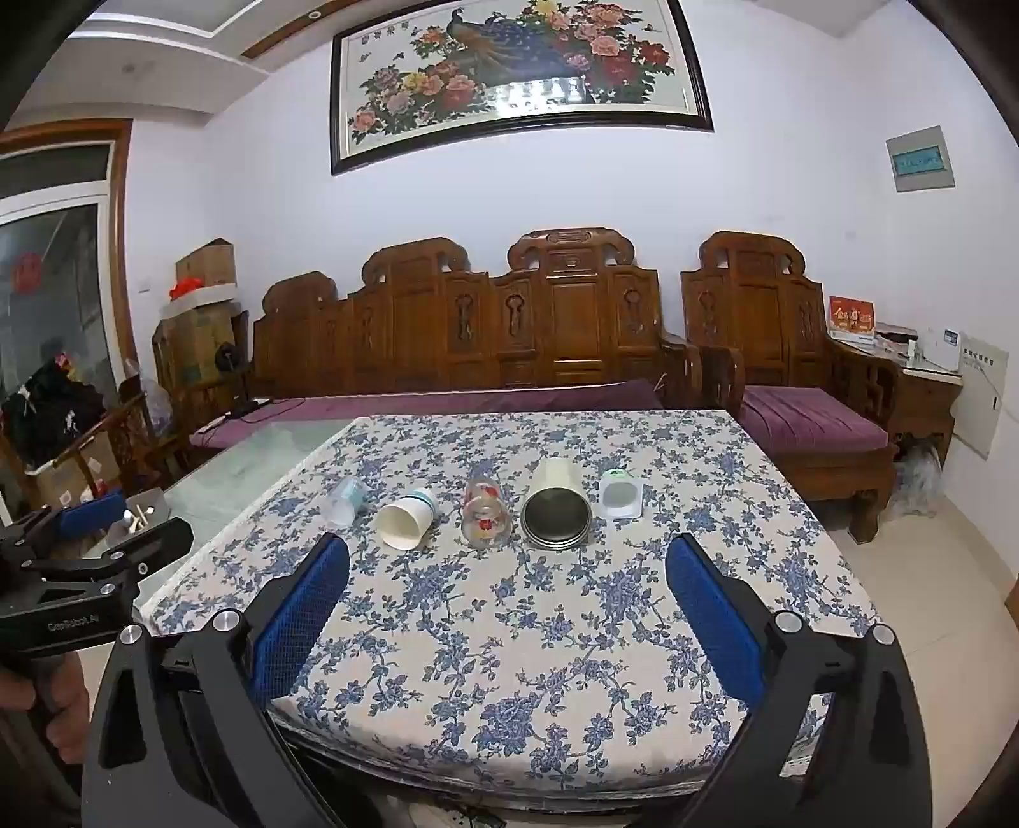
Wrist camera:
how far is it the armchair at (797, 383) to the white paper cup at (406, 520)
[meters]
1.617 m

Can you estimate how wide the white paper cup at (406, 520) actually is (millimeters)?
I'd estimate 60 mm.

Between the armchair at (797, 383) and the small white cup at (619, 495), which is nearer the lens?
The small white cup is closer to the camera.

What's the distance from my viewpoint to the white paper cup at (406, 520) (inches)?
19.6 in.

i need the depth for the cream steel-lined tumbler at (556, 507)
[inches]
That's 19.6 in.

